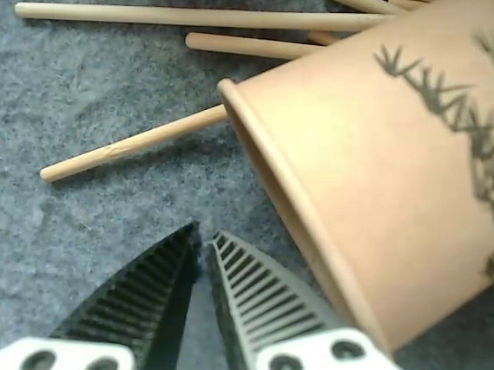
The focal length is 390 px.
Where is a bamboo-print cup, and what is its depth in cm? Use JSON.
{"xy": [368, 135], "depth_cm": 6.6}
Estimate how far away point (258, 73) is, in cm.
14.1
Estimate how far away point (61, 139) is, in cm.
14.6
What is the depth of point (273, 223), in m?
0.135
